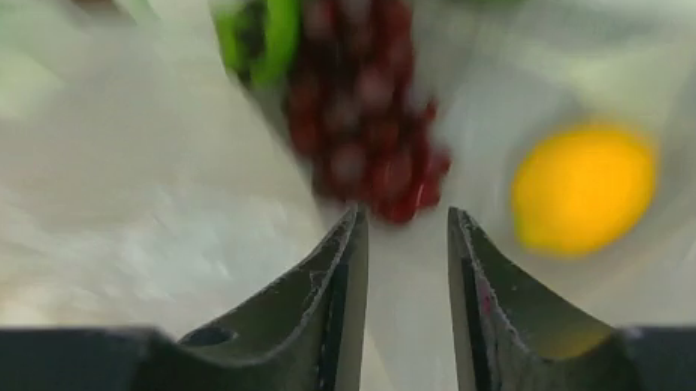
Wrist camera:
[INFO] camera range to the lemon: 0.299 m.
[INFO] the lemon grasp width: 0.076 m.
